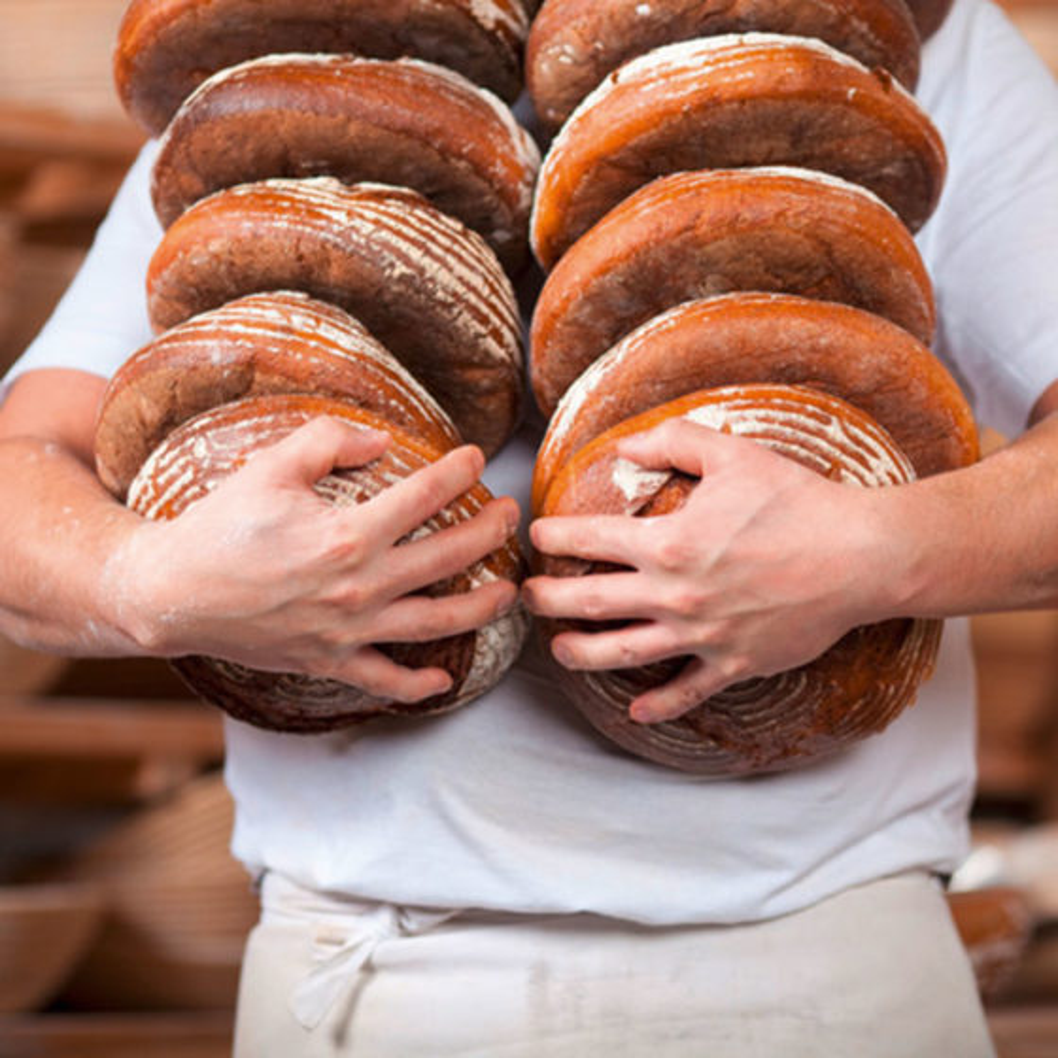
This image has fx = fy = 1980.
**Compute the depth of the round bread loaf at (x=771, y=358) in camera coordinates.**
roughly 38.1 inches

